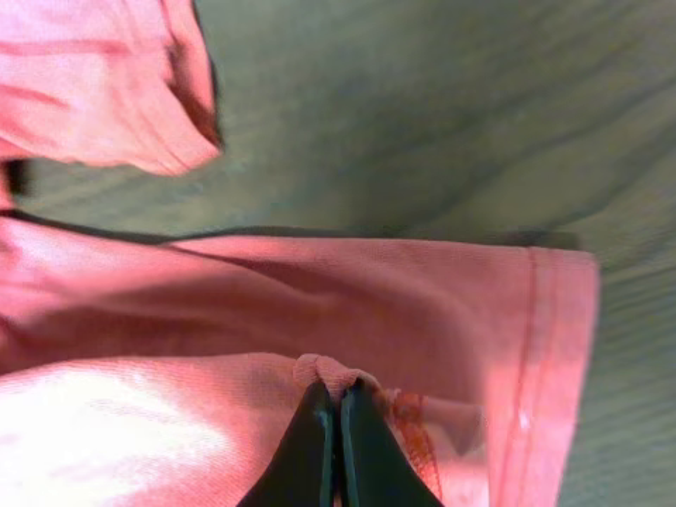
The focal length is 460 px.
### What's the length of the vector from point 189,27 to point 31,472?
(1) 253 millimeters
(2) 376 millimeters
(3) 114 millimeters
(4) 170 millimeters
(4) 170 millimeters

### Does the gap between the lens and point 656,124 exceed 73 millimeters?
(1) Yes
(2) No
(1) Yes

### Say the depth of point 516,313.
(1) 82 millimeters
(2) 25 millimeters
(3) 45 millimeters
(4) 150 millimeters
(4) 150 millimeters

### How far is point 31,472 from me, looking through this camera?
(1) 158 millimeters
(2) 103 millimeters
(1) 158 millimeters

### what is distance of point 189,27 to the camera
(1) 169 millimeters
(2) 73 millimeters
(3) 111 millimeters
(1) 169 millimeters

